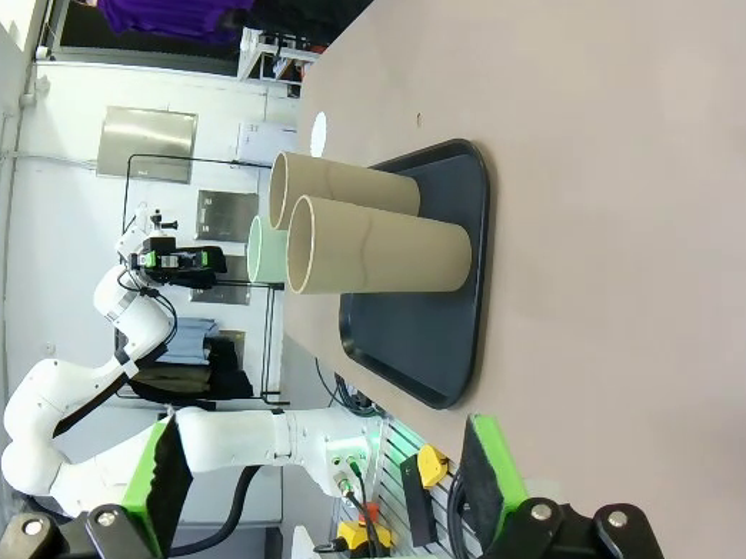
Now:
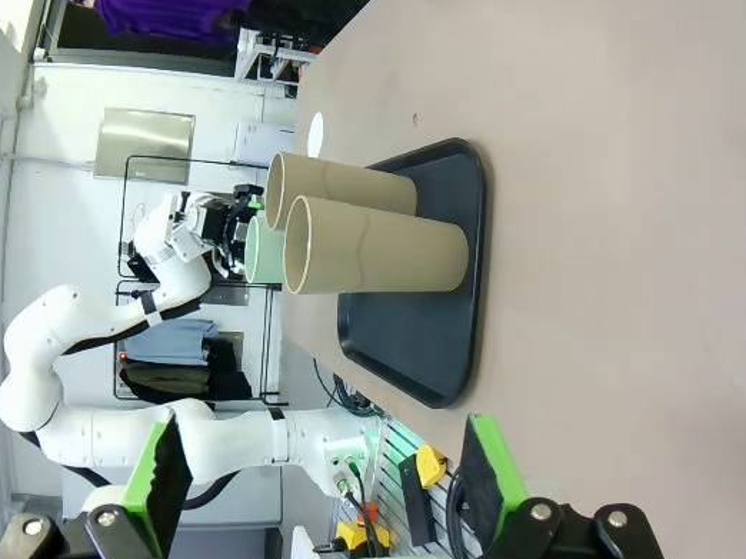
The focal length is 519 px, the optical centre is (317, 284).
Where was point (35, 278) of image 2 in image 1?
[36, 276]
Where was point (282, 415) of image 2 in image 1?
[283, 414]
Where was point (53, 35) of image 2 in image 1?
[56, 33]
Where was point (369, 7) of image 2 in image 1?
[372, 8]
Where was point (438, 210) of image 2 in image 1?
[441, 211]
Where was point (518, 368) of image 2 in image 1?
[520, 369]
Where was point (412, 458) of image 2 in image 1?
[413, 458]
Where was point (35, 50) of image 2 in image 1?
[37, 48]
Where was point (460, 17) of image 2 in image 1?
[464, 18]
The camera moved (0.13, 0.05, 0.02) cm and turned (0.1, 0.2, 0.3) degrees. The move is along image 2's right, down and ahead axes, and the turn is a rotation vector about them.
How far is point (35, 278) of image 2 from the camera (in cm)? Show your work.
Match in image 1: (36, 276)
Lens distortion: too large to triangulate
Depth by eye ≈ 381.3 cm
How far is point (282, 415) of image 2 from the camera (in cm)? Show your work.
Match in image 1: (283, 414)
Lens distortion: small
Without the rotation = (283, 414) rotated by (-0.1, -0.2, -0.3) degrees = (282, 415)
Parallax in x = 282 - 282 = 0 px, too small to triangulate
Depth by eye ≈ 98.9 cm
